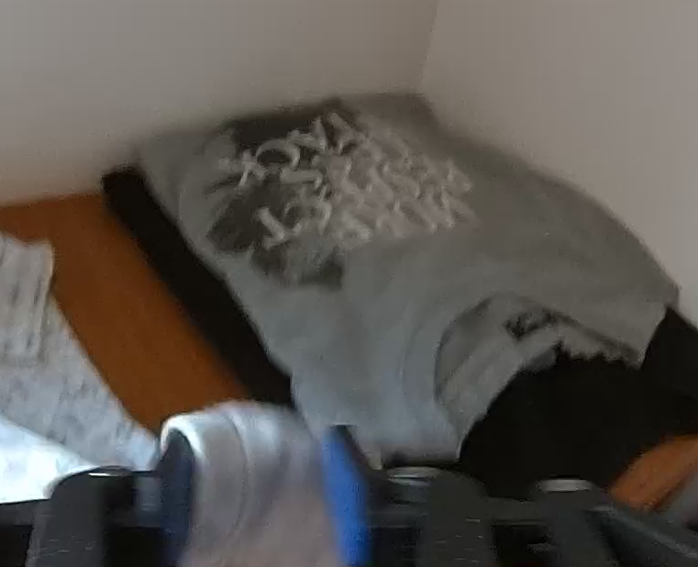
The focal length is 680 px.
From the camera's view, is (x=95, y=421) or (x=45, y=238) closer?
(x=95, y=421)

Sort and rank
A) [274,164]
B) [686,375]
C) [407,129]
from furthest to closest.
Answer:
1. [407,129]
2. [274,164]
3. [686,375]

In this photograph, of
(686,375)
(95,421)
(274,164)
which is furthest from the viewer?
(274,164)

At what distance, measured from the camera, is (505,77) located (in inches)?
23.53

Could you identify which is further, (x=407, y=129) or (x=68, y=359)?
(x=407, y=129)

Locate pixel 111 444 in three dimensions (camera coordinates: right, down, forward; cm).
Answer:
(-11.2, 7.7, 30.5)

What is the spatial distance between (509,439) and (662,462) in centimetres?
13.6

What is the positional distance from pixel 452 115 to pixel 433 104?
2.7 cm

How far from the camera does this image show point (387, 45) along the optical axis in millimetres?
632

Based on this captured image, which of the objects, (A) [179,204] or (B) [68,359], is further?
(A) [179,204]

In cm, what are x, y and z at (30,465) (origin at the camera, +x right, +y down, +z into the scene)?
(-13.5, 7.9, 26.4)

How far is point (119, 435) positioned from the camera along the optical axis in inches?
12.27

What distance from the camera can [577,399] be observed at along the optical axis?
400 millimetres

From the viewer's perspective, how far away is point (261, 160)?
51.8cm

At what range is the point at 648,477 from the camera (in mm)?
390

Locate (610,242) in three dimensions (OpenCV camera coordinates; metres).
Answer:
(0.207, -0.032, 0.511)

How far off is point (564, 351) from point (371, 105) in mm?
324

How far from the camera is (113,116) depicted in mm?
500

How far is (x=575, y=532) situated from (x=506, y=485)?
0.259 m

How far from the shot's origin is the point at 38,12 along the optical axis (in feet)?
1.370

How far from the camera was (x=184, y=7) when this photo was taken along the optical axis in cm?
48.9

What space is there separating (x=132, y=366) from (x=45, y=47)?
0.247 meters

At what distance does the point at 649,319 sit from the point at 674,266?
6.9cm
